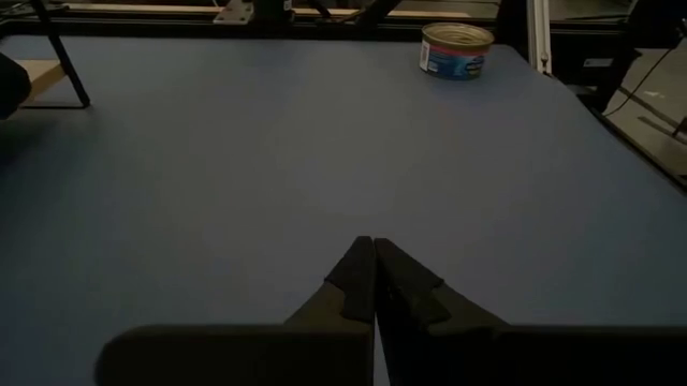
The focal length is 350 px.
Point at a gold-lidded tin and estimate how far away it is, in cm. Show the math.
Position in the image: (456, 43)
Edges: (422, 48), (485, 54)
Span in pixels = √((485 - 422)² + (54 - 48)²) = 63 px
True span ≈ 7.2 cm
Distance from the camera = focal length · true span / span in pixels = 350 · 7.2 / 63 = 40.0 cm
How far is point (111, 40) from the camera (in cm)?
47.7
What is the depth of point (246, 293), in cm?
19.3
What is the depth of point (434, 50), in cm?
40.7
